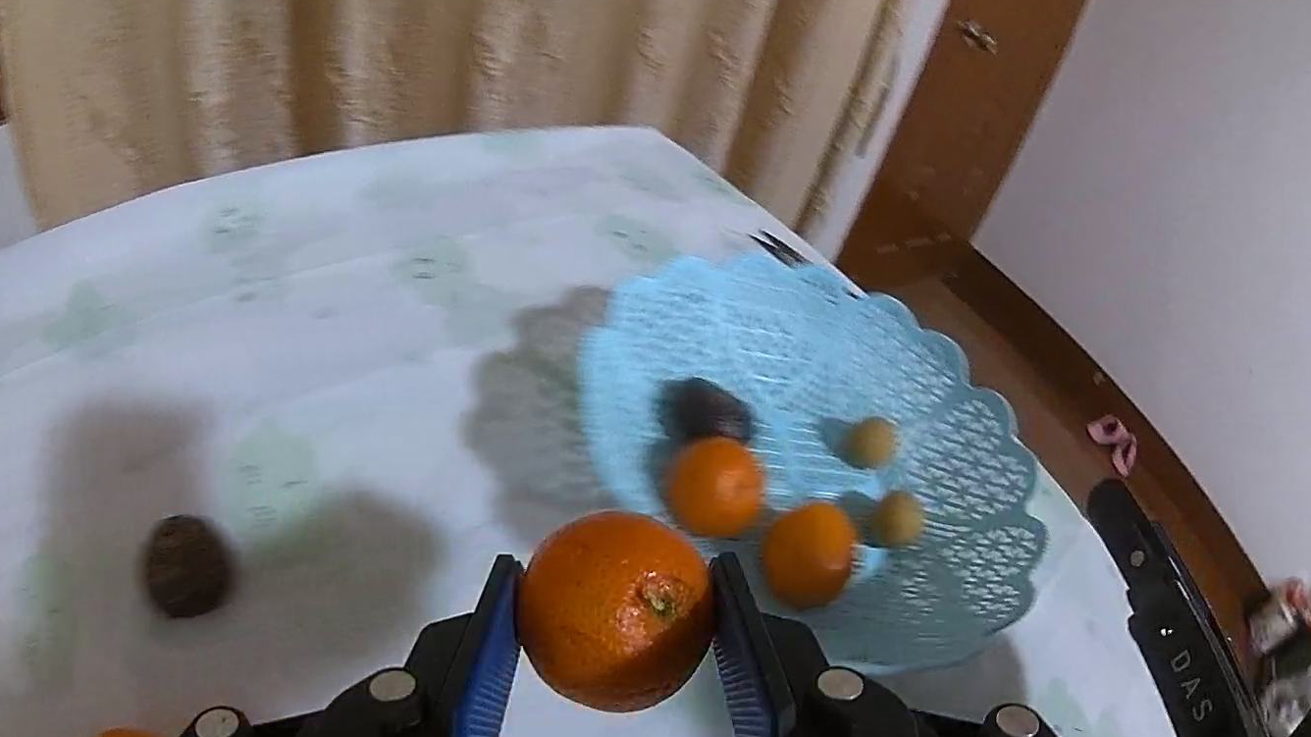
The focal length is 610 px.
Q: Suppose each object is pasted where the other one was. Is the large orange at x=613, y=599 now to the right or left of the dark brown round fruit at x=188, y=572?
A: left
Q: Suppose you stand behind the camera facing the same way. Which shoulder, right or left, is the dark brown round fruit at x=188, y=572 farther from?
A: right
